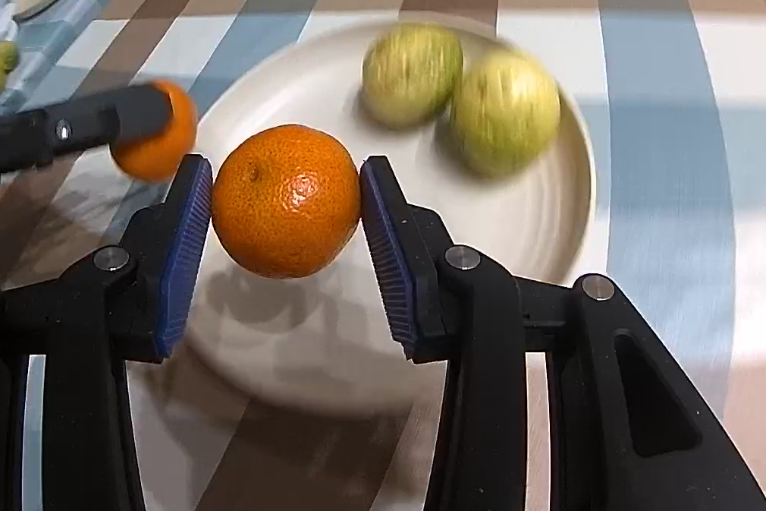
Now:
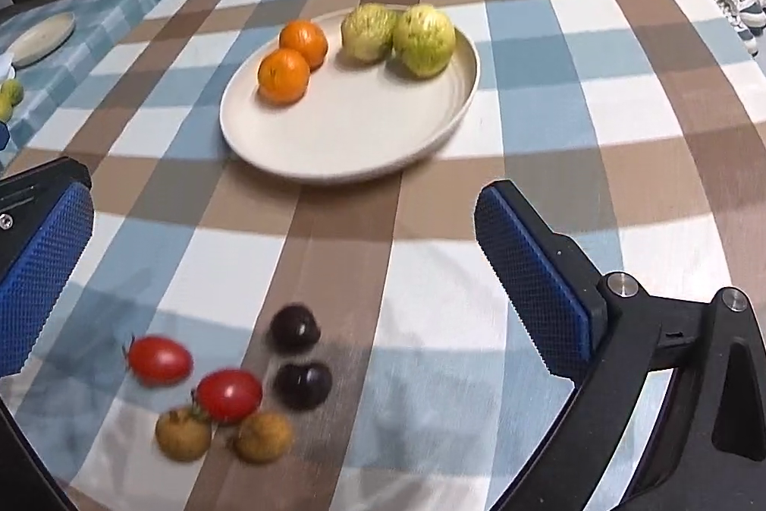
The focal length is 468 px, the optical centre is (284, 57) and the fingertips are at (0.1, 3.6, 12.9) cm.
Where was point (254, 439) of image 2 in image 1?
out of view
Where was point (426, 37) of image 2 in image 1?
[510, 128]
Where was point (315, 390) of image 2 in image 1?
out of view
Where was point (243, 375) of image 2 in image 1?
out of view
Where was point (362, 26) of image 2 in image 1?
[397, 76]
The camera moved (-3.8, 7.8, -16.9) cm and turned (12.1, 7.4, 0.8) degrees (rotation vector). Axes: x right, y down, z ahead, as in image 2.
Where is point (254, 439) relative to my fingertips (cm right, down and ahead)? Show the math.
Match in image 1: out of view, so can't triangulate
Depth ≈ 15.7 cm
Right of the camera ≈ -1.3 cm
Down from the camera ≈ 17.1 cm
From the fingertips = (right, down, depth) − fingertips = (-1.3, 17.1, 15.7) − (0.1, 3.6, 12.9) = (-1.4, 13.5, 2.8) cm
Between the fingers? no
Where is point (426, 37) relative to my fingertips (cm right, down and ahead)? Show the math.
Match in image 1: (510, 128)
Lens distortion: noticeable, but triangulation still works here
With the camera's turn undone = (510, 128) rotated by (-12.1, -7.4, -0.8) degrees = (451, 225)
Disparity in y = 225 − 37 = 188 px
Pixels from centre = 225 − 57 = 168 px
Depth = (focal length × move down − pixels from centre × move ahead) ÷ disparity = (468 × 7.8 − 168 × (-16.9)) ÷ 188 = (3650.4 − (-2839.2)) ÷ 188 = 6489.6 ÷ 188 = 34.5 cm
Right of the camera ≈ 10.8 cm
Down from the camera ≈ -1.5 cm
From the fingertips = (right, down, depth) − fingertips = (10.8, -1.5, 34.5) − (0.1, 3.6, 12.9) = (10.7, -5.1, 21.6) cm
Between the fingers? no
